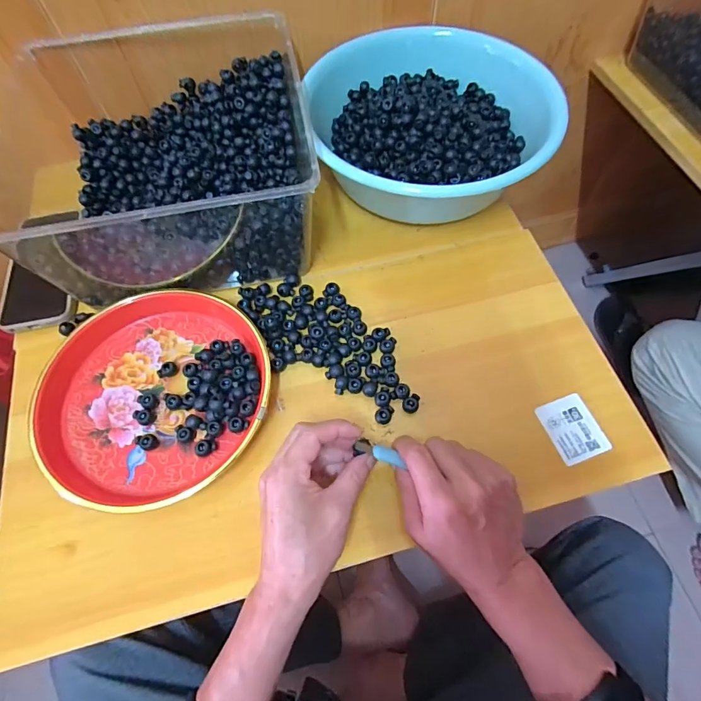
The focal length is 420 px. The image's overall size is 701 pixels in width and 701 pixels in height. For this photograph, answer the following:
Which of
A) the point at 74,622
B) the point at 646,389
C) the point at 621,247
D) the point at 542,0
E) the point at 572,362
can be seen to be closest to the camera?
the point at 74,622

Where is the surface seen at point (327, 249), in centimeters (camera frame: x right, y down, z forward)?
(-2.7, -11.8, 50.0)

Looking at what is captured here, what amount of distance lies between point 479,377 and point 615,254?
2.511ft

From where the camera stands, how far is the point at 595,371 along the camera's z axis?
0.423m

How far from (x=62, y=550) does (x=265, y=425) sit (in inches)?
7.74

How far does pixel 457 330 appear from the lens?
44.5cm

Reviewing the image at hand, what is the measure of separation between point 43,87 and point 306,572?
57.4cm

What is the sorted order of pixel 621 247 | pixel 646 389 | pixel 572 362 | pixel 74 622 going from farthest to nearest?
pixel 621 247 → pixel 646 389 → pixel 572 362 → pixel 74 622

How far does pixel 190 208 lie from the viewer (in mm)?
351

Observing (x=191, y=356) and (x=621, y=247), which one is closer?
(x=191, y=356)

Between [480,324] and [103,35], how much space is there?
502 millimetres

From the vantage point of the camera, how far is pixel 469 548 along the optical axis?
322 millimetres

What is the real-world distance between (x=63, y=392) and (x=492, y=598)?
0.429m

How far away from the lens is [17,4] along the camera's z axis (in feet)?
1.355

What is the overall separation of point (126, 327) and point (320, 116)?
1.096 ft

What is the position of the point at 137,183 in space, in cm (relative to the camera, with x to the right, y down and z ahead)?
(-26.1, -20.6, 52.2)

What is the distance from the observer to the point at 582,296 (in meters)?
1.000

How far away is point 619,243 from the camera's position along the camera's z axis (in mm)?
943

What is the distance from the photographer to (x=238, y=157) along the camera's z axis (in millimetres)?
499

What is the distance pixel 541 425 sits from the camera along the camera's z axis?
0.404 metres

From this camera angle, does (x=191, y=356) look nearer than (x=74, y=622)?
No

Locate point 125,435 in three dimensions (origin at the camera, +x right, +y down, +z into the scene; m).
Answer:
(-0.215, 0.081, 0.404)
